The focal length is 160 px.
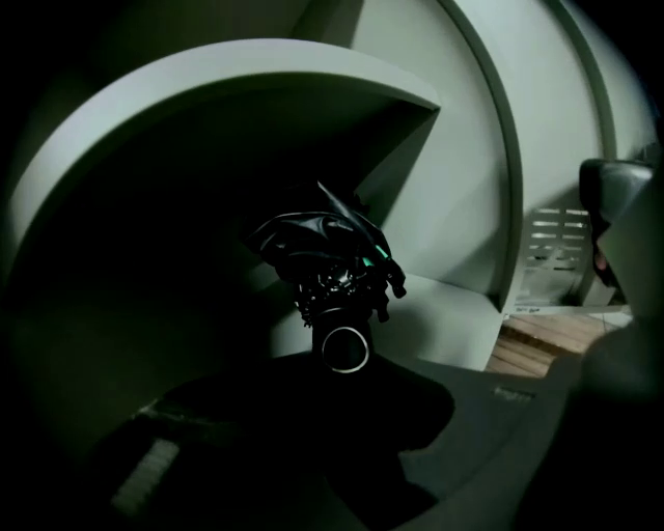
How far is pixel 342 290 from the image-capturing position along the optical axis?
0.339ft

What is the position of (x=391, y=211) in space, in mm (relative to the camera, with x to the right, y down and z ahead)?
(74, -73, 190)

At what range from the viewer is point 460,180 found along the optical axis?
0.107m

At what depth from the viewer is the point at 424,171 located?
129mm

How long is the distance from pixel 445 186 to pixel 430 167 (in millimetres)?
24

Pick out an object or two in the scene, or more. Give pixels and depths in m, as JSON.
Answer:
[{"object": "umbrella", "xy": [323, 245], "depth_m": 0.101}]

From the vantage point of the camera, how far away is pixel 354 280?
0.104 metres

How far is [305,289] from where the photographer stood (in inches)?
4.15

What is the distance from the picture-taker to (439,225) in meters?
0.149

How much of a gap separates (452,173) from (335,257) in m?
0.132

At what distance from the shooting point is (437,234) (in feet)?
0.514

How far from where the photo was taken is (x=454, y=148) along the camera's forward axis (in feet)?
0.311

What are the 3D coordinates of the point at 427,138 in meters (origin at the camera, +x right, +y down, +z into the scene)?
(0.086, -0.118, 0.107)

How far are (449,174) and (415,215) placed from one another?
0.199 feet

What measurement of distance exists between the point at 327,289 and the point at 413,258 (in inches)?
6.00
